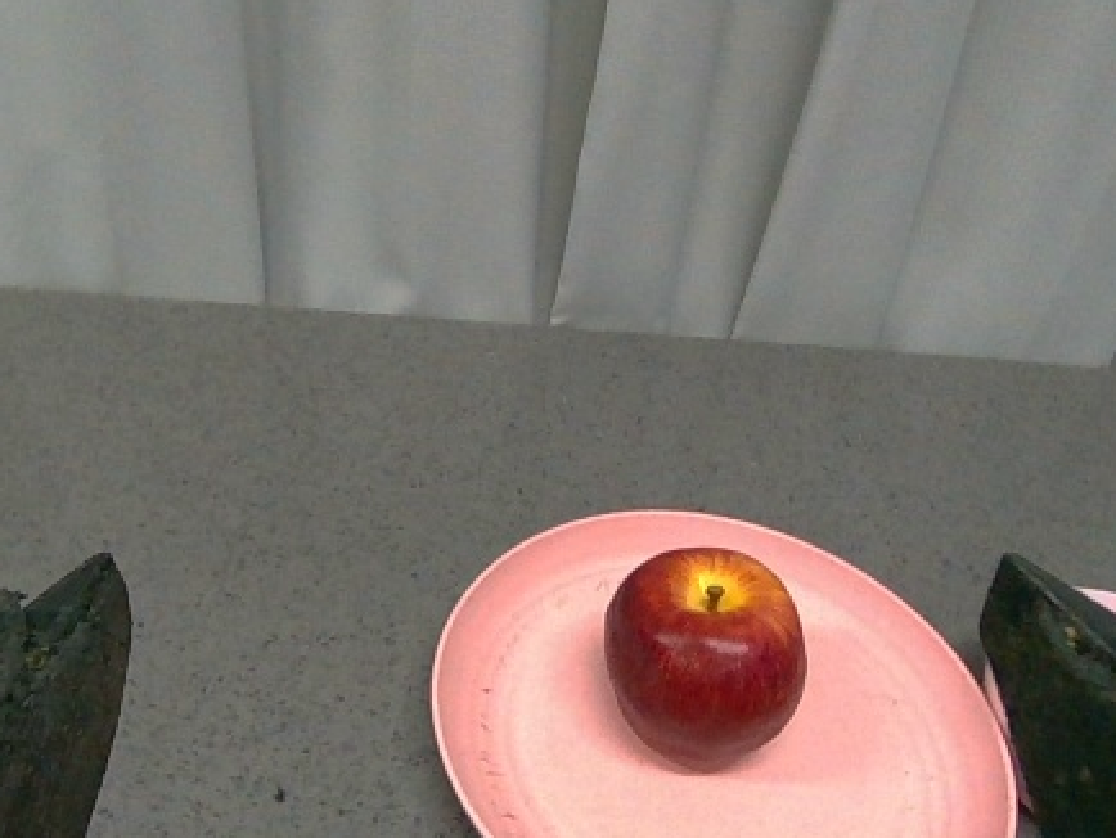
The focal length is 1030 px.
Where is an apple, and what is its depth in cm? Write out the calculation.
Pixel: (705, 649)
Edge pixels: (656, 555), (753, 748)
Size in the image = sqrt((753 - 656)**2 + (748 - 555)**2) = 216 px
Physical size ~ 8.0 cm
Distance from the camera = focal length * physical size / size in the image = 1030 * 8.0 / 216 = 38.1 cm
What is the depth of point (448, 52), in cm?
61.7
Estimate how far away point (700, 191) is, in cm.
66.5
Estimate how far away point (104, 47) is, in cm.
63.1
